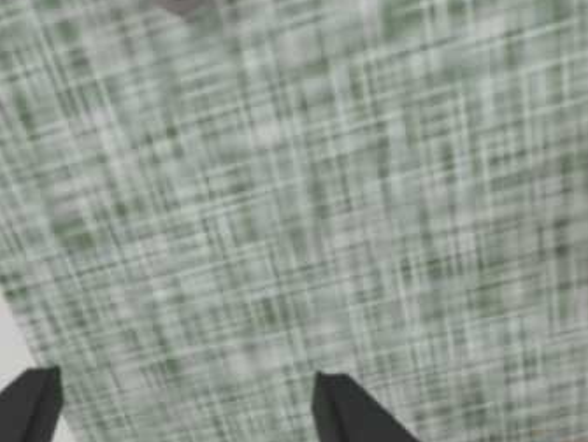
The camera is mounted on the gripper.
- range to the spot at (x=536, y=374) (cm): 22.8
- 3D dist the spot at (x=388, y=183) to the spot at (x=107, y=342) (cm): 11.3
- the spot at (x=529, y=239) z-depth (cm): 20.5
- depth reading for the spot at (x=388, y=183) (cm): 18.9
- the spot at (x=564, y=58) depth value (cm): 18.3
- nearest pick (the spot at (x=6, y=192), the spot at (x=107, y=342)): spot at (x=6, y=192)
